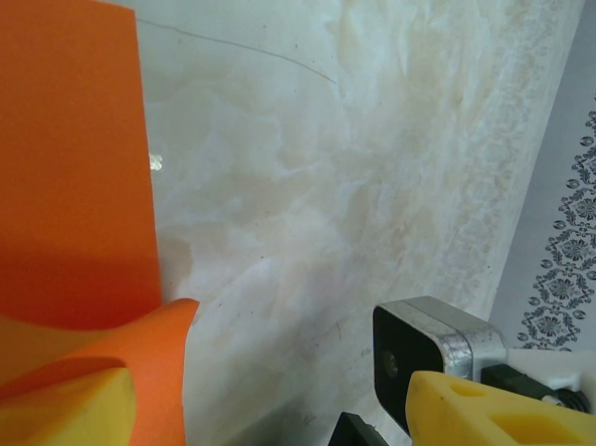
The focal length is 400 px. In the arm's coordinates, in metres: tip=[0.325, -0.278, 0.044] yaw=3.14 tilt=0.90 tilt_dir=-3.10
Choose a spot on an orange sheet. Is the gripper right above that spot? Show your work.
Orange sheet: at (44, 151)
Where the gripper would land: (190, 340)
Offset right in the image ≈ -0.028 m
Offset up in the image ≈ 0.056 m
Image right, in the arm's axes = (cos(yaw), sin(yaw)) = (cos(3.14), sin(3.14)) = (-1.000, 0.002)
Image up, in the arm's axes = (-sin(yaw), cos(yaw)) = (-0.002, -1.000)
Move = offset right * image right + offset up * image up = -0.028 * (-1.000, 0.002) + 0.056 * (-0.002, -1.000) = (0.028, -0.056) m
Target = tip + move = (0.325, -0.278) + (0.028, -0.056) = (0.353, -0.334) m
Distance to move = sqrt(0.028^2 + (-0.056)^2) = 0.063 m
Lined up (within 0.02 m)? 0.063 >= 0.02, so no
